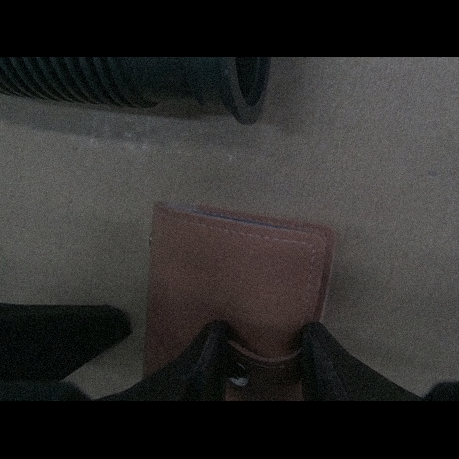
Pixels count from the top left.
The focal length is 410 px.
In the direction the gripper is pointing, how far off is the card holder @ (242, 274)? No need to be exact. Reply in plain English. The card holder @ (242, 274) is 12 mm ahead.
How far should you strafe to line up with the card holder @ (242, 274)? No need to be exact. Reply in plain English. 9 mm to the left or so.
